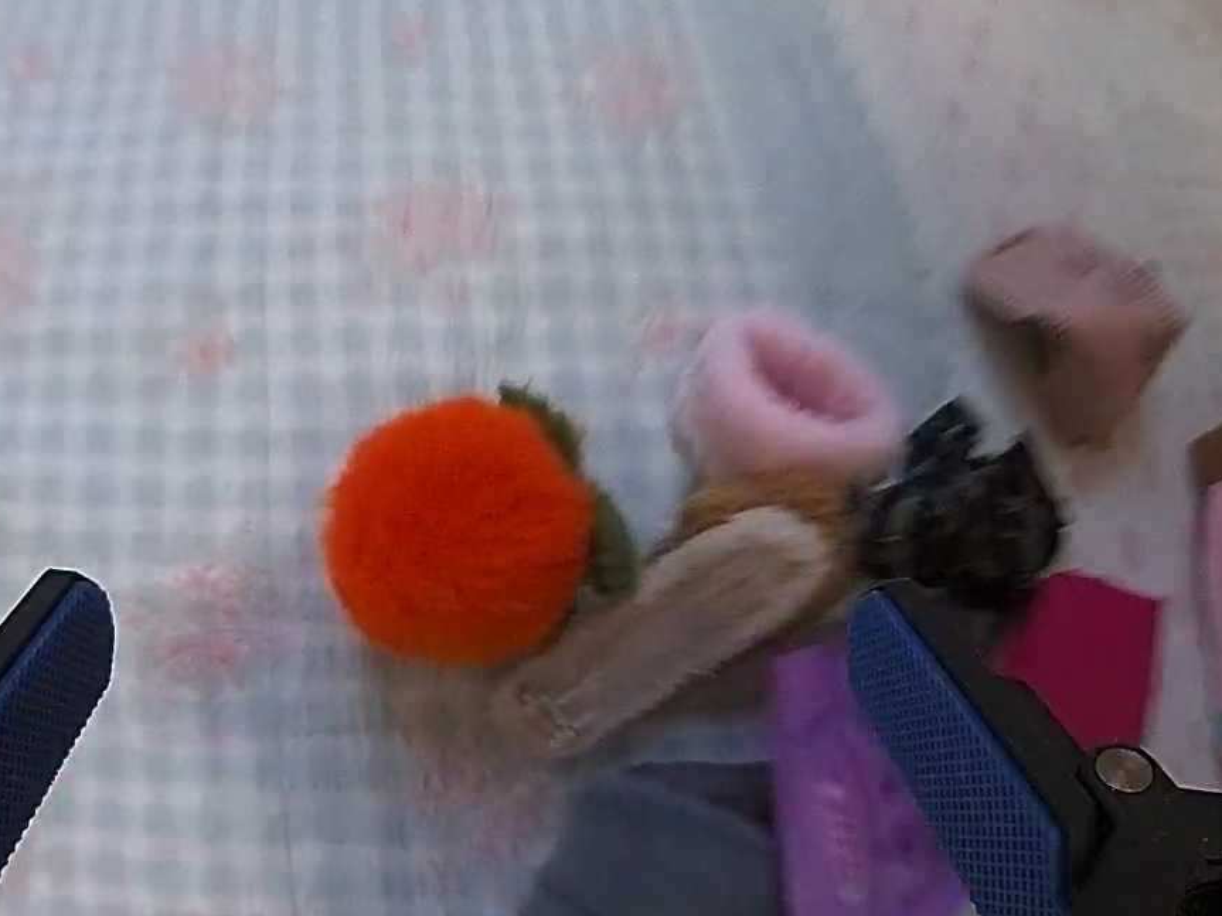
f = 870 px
Would the lens need a longer focus distance for the pink fuzzy roll at pixel (782, 397) than for the purple packet at pixel (850, 861)? yes
Which would survive longer if the image were gradually cropped from the right: the orange pom-pom or the pink fuzzy roll at pixel (782, 397)? the orange pom-pom
If the purple packet at pixel (850, 861) were stacked directly on top of the orange pom-pom, which way would the purple packet at pixel (850, 861) have to shift sideways in the image: right or left? left
Which of the purple packet at pixel (850, 861) or the black scrunchie sits with a smaller gap to the image's lower border? the purple packet
Hit the black scrunchie from its right side, as seen in the image: would it move toward the picture's middle? yes
Treating the picture as a map oriented with south at the top, which is further south: the black scrunchie or the purple packet at pixel (850, 861)? the black scrunchie
